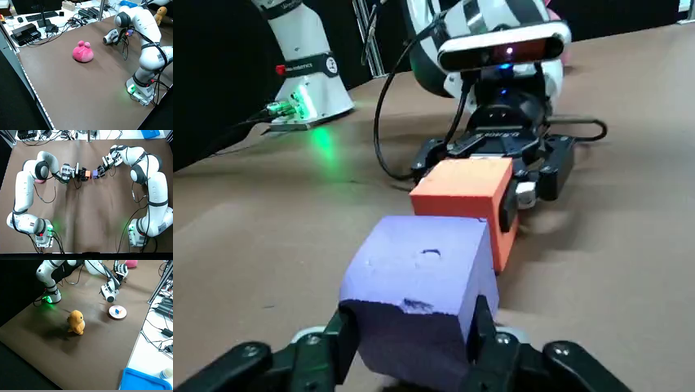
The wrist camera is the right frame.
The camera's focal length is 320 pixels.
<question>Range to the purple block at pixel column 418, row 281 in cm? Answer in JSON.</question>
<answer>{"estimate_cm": 12.6}</answer>
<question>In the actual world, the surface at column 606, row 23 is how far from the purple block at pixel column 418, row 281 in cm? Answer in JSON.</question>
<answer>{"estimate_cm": 132.0}</answer>
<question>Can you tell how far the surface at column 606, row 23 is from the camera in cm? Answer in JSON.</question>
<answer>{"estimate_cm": 110.2}</answer>
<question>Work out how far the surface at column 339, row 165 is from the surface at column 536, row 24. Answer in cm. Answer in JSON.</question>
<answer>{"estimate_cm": 33.5}</answer>
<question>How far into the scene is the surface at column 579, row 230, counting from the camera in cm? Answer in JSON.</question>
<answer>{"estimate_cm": 24.4}</answer>
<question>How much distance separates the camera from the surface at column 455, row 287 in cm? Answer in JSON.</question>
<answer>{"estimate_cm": 12.1}</answer>
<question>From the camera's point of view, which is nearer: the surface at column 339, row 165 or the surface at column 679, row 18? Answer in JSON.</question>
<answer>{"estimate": "surface at column 339, row 165"}</answer>
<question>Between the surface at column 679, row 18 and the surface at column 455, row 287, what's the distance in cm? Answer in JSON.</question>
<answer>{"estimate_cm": 139.3}</answer>
